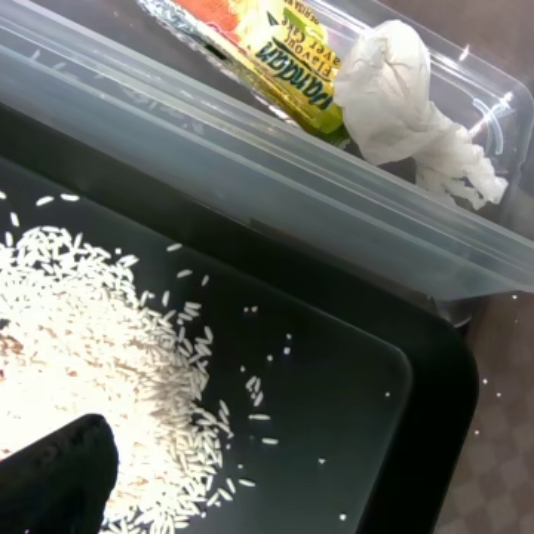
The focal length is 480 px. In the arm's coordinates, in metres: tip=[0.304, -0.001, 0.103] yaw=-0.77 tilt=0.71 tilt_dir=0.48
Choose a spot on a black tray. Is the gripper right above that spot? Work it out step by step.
Black tray: pixel (374, 347)
Spot straight below the gripper: (261, 402)
Offset right in the image ≈ 0.049 m
Offset up in the image ≈ 0.024 m
Image right, in the arm's axes = (cos(yaw), sin(yaw)) = (cos(-0.77), sin(-0.77)) = (0.718, -0.696)
Image up, in the arm's axes = (-sin(yaw), cos(yaw)) = (0.696, 0.718)
Move = offset right × image right + offset up × image up = 0.049 × (0.718, -0.696) + 0.024 × (0.696, 0.718) = (0.052, -0.017) m
New position = tip + move = (0.304, -0.001) + (0.052, -0.017) = (0.356, -0.018) m
Length of the move = √(0.052² + (-0.017)²) = 0.055 m
Lined up (within 0.02 m)? 0.055 ≥ 0.02, so no
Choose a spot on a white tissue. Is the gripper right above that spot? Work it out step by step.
White tissue: pixel (399, 128)
Spot straight below the gripper: (261, 402)
Offset right in the image ≈ 0.043 m
Offset up in the image ≈ 0.105 m
Image right, in the arm's axes = (cos(yaw), sin(yaw)) = (cos(-0.77), sin(-0.77)) = (0.718, -0.696)
Image up, in the arm's axes = (-sin(yaw), cos(yaw)) = (0.696, 0.718)
Move = offset right × image right + offset up × image up = 0.043 × (0.718, -0.696) + 0.105 × (0.696, 0.718) = (0.104, 0.045) m
New position = tip + move = (0.304, -0.001) + (0.104, 0.045) = (0.408, 0.044) m
Length of the move = √(0.104² + 0.045²) = 0.113 m
Lined up (within 0.02 m)? 0.113 ≥ 0.02, so no
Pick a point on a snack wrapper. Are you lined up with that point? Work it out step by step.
Snack wrapper: pixel (258, 37)
Spot straight below the gripper: (261, 402)
Offset right in the image ≈ -0.010 m
Offset up in the image ≈ 0.159 m
Image right, in the arm's axes = (cos(yaw), sin(yaw)) = (cos(-0.77), sin(-0.77)) = (0.718, -0.696)
Image up, in the arm's axes = (-sin(yaw), cos(yaw)) = (0.696, 0.718)
Move = offset right × image right + offset up × image up = -0.010 × (0.718, -0.696) + 0.159 × (0.696, 0.718) = (0.103, 0.121) m
New position = tip + move = (0.304, -0.001) + (0.103, 0.121) = (0.407, 0.120) m
Length of the move = √(0.103² + 0.121²) = 0.159 m
Lined up (within 0.02 m)? 0.159 ≥ 0.02, so no
